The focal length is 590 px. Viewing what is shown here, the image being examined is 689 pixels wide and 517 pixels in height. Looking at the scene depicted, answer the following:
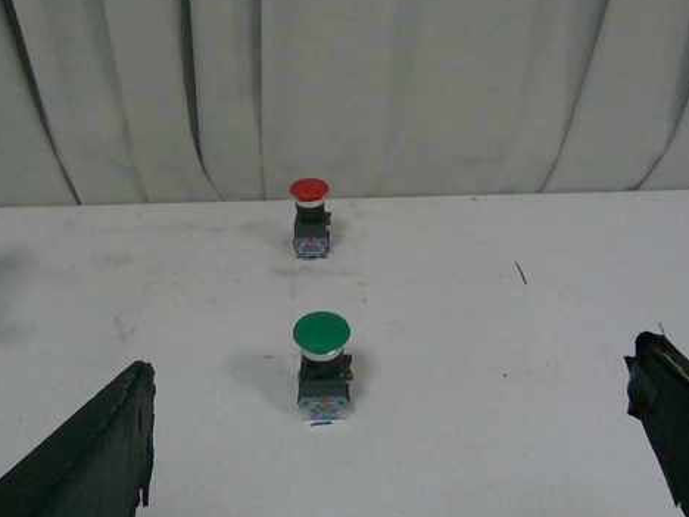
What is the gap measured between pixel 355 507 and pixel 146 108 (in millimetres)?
449

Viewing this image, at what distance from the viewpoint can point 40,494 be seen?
0.225 ft

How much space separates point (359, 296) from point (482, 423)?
170 millimetres

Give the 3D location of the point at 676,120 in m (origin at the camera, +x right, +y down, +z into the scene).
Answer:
(0.370, -0.155, 0.657)

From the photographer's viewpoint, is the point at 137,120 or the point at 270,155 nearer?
the point at 137,120

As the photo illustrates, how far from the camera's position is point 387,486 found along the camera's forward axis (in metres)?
0.381

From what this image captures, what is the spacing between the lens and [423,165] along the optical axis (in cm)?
67.9

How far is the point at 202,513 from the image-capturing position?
14.39 inches

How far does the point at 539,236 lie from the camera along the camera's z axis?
2.081 ft

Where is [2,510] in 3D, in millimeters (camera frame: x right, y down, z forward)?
(-39, 29, 66)

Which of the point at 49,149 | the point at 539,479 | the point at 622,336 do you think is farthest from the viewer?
the point at 49,149

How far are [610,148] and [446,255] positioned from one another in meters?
0.244

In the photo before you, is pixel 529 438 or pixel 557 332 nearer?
pixel 529 438

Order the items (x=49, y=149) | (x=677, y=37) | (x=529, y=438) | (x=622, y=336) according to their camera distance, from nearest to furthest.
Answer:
(x=529, y=438), (x=622, y=336), (x=677, y=37), (x=49, y=149)

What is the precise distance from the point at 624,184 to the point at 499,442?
0.434 meters

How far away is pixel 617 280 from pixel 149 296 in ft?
1.463

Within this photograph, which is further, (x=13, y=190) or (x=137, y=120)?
(x=13, y=190)

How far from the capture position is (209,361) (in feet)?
1.564

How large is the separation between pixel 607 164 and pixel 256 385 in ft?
1.597

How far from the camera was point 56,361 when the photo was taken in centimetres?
47.8

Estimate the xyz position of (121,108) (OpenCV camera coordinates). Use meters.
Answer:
(-0.241, -0.162, 0.617)

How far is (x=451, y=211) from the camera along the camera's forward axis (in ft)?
2.235

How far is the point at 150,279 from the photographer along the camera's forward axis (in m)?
0.574
